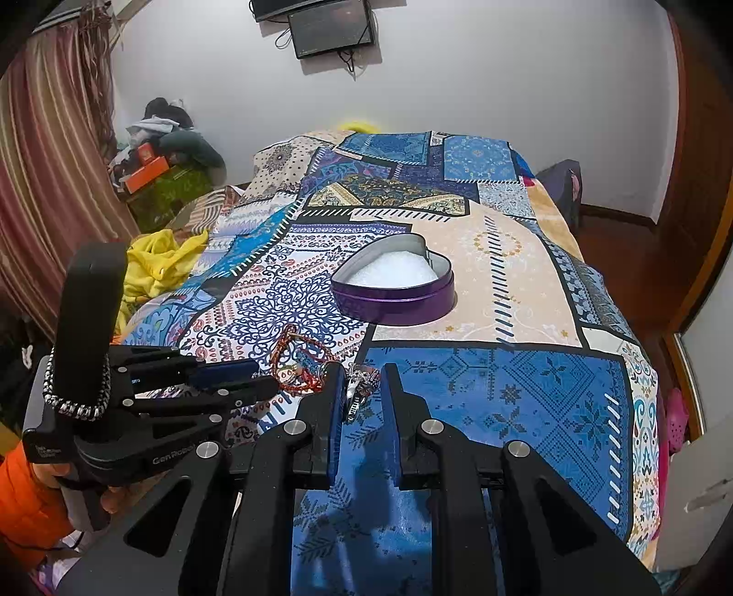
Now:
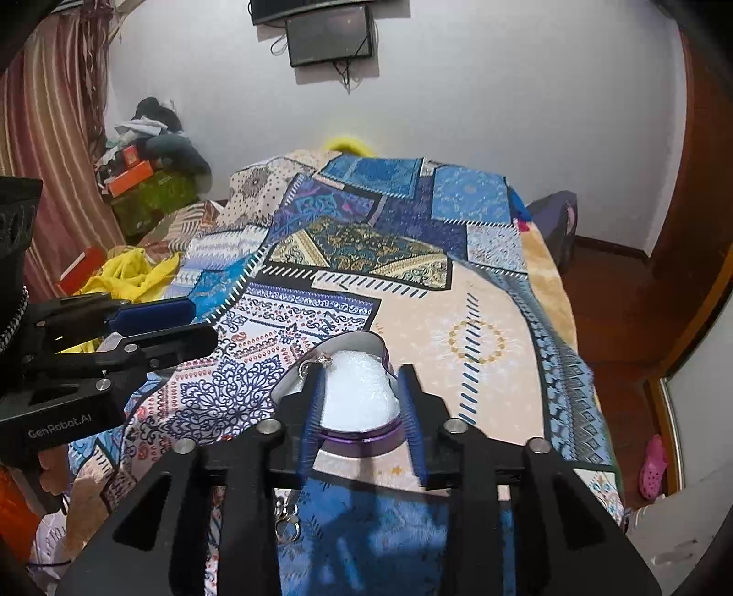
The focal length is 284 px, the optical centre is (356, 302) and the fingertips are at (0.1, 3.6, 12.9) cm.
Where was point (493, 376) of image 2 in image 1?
[515, 263]
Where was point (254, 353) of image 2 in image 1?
[305, 272]
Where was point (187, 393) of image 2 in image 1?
[243, 307]
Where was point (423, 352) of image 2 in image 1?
[455, 252]
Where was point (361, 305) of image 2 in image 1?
[395, 229]
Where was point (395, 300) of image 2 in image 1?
[424, 223]
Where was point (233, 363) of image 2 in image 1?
[285, 281]
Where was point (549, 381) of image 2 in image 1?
[564, 269]
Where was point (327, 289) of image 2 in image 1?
[364, 220]
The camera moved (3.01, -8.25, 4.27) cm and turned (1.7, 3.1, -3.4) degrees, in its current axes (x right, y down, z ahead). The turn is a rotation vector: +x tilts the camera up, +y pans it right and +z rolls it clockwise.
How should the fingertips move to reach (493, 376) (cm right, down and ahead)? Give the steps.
Match in image 1: (515, 263)
Lens distortion: too large to triangulate
Depth ≈ 21.1 cm
Right of the camera ≈ 11.4 cm
Down from the camera ≈ 6.1 cm
From the fingertips = (right, down, depth) - fingertips = (11.4, 6.1, 21.1) - (0.1, 3.6, 12.9) = (11.3, 2.5, 8.2) cm
Would closing now pinch that exact spot? no
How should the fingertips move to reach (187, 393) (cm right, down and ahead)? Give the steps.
Match in image 1: (243, 307)
Lens distortion: too large to triangulate
Depth ≈ 22.8 cm
Right of the camera ≈ -16.3 cm
Down from the camera ≈ 8.7 cm
From the fingertips = (right, down, depth) - fingertips = (-16.3, 8.7, 22.8) - (0.1, 3.6, 12.9) = (-16.4, 5.1, 9.9) cm
Would closing now pinch that exact spot? no
